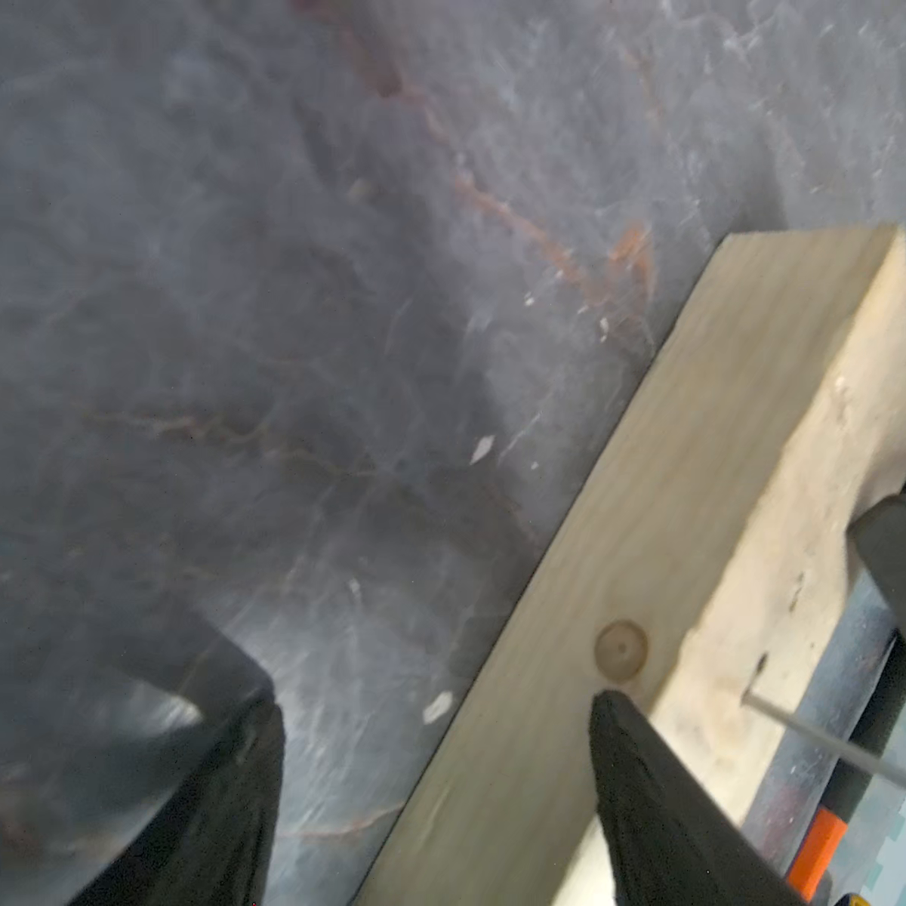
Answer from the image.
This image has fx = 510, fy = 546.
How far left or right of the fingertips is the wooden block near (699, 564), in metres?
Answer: The sideways correction needed to align the end effector with the wooden block near (699, 564) is 0.054m right.
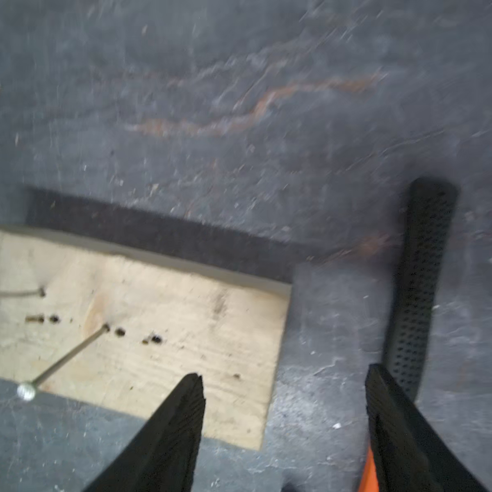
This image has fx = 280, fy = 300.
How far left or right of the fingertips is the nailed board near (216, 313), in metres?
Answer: The sideways correction needed to align the end effector with the nailed board near (216, 313) is 0.040m left.
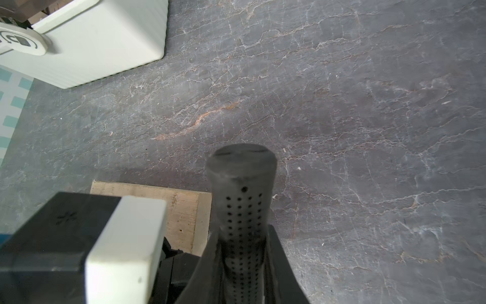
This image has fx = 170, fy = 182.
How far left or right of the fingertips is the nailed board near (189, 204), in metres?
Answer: The sideways correction needed to align the end effector with the nailed board near (189, 204) is 0.070m left.
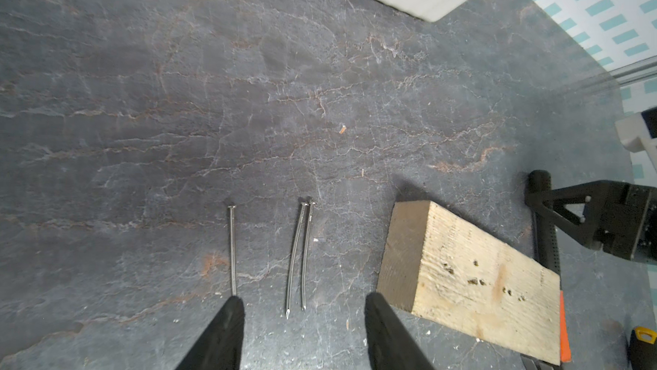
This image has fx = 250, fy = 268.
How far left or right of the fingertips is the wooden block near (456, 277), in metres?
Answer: The sideways correction needed to align the end effector with the wooden block near (456, 277) is 0.119m right.
